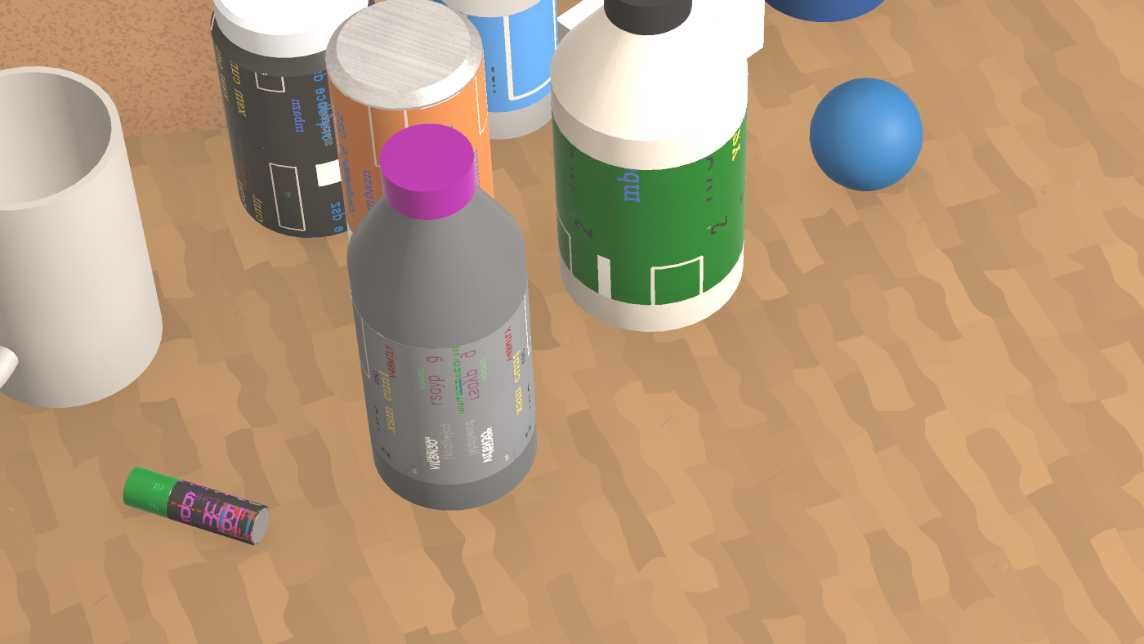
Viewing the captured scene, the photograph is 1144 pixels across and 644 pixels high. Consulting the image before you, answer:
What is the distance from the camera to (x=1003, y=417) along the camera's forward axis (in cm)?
101.2

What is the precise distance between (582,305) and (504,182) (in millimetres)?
72

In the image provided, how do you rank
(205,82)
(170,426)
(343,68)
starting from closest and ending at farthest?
(343,68), (170,426), (205,82)

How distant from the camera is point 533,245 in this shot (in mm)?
1073

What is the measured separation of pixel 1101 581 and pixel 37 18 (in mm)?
442

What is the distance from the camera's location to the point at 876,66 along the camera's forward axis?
1130 millimetres

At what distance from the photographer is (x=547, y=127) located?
3.652 feet

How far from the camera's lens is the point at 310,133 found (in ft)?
3.376

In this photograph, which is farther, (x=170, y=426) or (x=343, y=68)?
(x=170, y=426)

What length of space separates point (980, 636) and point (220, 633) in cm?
25.6

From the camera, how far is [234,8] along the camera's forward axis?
1.001 m

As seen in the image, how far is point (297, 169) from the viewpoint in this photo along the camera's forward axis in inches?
41.05

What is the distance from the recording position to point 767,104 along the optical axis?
1.118 meters

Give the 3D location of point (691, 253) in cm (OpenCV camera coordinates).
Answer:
(4.3, -2.4, 101.5)

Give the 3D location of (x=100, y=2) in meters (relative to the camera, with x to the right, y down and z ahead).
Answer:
(-0.176, -0.119, 1.063)

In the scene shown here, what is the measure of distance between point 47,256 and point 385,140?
123 millimetres

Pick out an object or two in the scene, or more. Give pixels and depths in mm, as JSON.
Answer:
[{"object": "battery", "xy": [196, 505], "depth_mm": 980}, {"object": "ball", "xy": [866, 134], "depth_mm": 1054}]

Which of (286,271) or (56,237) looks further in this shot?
(286,271)
